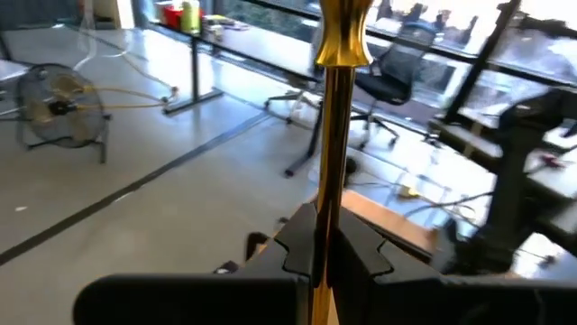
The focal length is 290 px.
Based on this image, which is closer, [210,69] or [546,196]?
[546,196]

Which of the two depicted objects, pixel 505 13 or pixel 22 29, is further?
pixel 22 29

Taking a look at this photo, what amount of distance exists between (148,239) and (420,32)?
2779mm

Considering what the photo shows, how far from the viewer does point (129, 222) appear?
1646mm

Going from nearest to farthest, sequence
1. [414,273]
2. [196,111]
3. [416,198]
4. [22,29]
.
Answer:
[414,273] → [416,198] → [196,111] → [22,29]

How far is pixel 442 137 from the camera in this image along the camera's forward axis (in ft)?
3.28

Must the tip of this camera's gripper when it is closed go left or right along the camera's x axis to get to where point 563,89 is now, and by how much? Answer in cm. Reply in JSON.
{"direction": "right", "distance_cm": 43.4}

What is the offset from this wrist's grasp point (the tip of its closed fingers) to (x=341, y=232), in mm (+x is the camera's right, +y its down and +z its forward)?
(4, -1, -29)

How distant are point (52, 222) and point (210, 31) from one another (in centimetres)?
165.3

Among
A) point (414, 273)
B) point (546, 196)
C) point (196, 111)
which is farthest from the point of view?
point (196, 111)

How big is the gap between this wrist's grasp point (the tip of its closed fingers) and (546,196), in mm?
963

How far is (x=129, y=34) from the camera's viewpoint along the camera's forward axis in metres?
4.09

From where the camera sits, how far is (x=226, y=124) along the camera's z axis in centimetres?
270.0

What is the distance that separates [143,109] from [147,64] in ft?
3.50

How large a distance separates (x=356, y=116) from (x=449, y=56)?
1.03m

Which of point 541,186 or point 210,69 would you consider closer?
point 541,186

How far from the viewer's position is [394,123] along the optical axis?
3187 millimetres

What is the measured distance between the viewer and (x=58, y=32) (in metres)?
3.69

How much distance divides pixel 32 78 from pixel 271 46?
1561 millimetres

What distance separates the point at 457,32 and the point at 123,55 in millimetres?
3656

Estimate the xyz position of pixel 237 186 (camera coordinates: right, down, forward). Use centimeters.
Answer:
(-37.7, 14.7, 205.4)

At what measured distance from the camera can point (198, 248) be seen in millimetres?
1595

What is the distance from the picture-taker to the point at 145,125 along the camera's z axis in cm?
244.7

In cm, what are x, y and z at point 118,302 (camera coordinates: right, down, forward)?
(-2.1, 1.7, 3.5)

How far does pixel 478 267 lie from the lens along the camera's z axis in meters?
0.56

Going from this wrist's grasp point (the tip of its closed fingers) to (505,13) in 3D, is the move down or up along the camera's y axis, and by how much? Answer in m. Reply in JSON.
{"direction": "up", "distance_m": 0.446}

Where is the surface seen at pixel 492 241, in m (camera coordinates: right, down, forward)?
(0.382, 0.144, 0.548)
